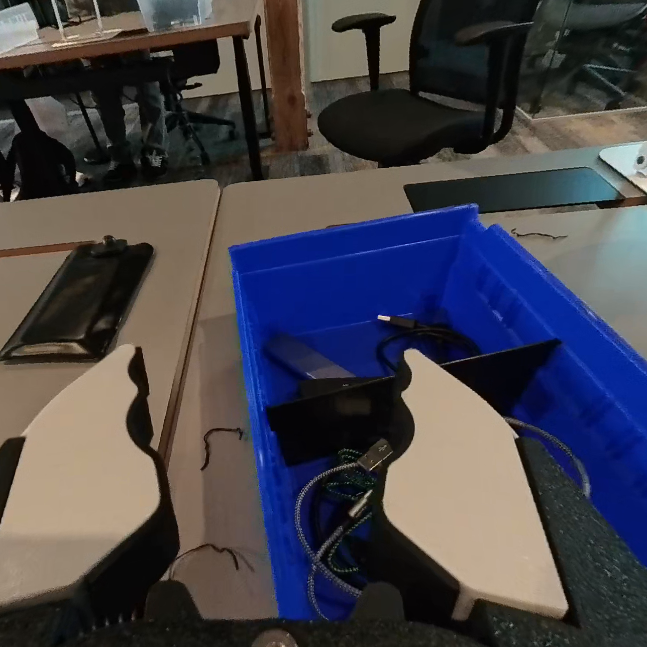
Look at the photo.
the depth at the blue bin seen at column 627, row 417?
24 cm
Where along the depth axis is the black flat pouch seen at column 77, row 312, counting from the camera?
40 cm
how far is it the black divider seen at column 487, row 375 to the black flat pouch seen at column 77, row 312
39 cm
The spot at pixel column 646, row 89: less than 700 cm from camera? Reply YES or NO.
YES
